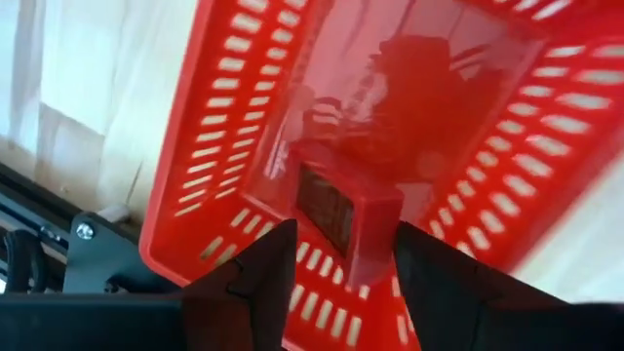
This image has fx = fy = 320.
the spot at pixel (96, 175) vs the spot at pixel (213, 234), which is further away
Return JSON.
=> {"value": "spot at pixel (96, 175)"}
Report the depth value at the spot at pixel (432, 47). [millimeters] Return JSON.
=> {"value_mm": 124}
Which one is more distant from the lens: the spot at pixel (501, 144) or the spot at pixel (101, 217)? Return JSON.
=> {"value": "spot at pixel (101, 217)"}
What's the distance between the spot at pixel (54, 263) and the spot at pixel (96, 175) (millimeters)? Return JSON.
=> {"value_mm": 66}
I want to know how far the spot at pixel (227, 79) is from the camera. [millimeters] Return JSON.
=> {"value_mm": 110}
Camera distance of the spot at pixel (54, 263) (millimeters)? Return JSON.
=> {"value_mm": 201}
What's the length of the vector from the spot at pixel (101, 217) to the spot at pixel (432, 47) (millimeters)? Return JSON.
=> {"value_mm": 189}
